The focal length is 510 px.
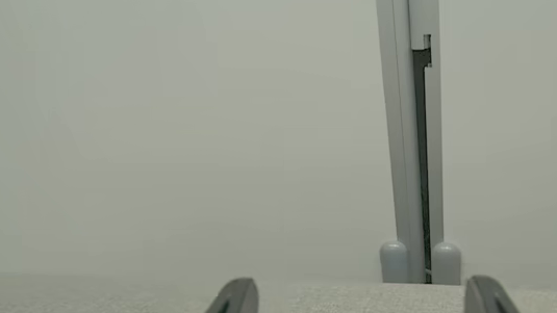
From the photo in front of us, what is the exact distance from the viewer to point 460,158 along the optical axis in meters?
0.608

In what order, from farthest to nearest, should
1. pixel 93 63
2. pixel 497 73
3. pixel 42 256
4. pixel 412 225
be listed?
pixel 42 256, pixel 93 63, pixel 412 225, pixel 497 73

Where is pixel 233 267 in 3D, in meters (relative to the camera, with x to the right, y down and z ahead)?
(-0.066, 0.172, 0.794)

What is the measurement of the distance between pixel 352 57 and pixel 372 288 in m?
0.328

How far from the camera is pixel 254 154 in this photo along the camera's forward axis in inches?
27.97

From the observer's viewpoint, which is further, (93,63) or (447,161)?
(93,63)

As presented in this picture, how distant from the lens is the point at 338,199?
2.259ft

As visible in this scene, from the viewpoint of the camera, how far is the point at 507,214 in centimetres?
60.8

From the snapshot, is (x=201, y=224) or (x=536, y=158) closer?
(x=536, y=158)

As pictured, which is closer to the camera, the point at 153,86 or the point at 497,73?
the point at 497,73

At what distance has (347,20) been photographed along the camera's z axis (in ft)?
1.981

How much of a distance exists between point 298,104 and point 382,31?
0.139 meters

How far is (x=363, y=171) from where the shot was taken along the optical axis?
2.172 feet

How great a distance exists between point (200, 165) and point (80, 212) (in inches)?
9.67

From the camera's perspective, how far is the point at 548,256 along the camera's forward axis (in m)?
0.606

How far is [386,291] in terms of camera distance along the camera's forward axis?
0.359m

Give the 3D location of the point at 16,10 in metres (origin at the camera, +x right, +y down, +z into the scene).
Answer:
(-0.349, -0.194, 0.763)

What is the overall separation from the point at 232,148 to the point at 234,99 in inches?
2.70

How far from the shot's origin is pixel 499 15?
21.16 inches

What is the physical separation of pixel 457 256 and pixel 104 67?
1.762 ft

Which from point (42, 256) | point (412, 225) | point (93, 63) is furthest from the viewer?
point (42, 256)

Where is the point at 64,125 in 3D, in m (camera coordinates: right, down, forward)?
(-0.309, -0.043, 0.808)

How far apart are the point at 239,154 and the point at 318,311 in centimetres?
40.0
